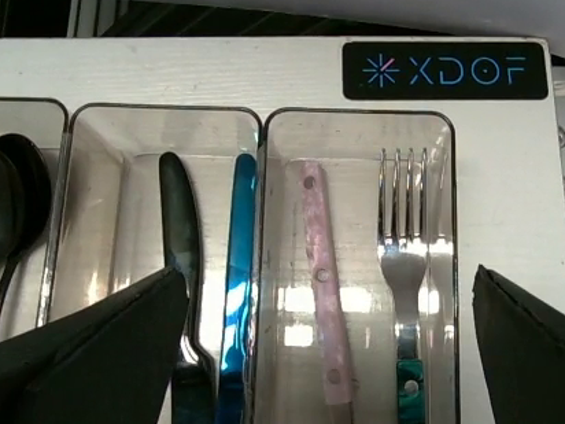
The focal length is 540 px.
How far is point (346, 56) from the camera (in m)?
0.290
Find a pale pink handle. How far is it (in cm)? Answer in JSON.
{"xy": [316, 212], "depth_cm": 27.0}
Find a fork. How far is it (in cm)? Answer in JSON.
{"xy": [401, 246], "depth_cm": 26.8}
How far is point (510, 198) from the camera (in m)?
0.278
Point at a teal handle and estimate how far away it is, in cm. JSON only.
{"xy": [410, 369], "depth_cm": 25.2}
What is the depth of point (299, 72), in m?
0.288
